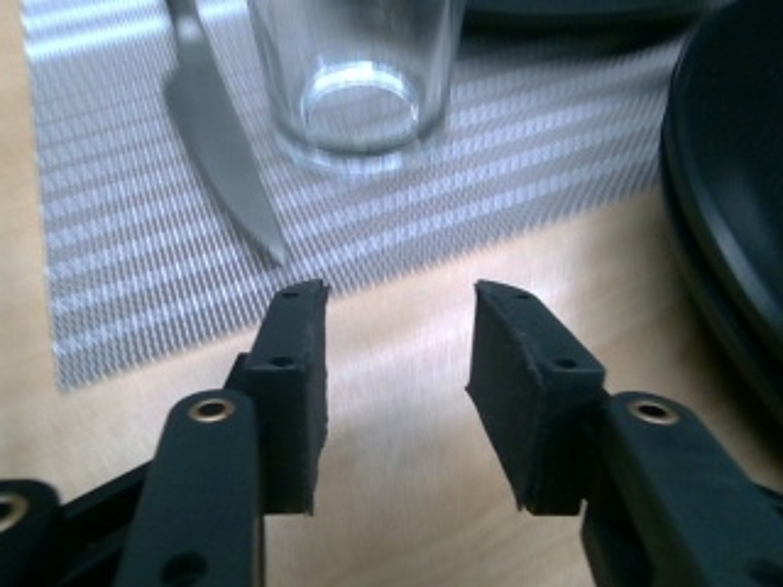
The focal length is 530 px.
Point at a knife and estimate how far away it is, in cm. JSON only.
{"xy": [216, 135], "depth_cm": 17.1}
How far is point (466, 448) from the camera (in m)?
0.119
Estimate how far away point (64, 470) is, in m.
0.117
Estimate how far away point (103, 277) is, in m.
0.145
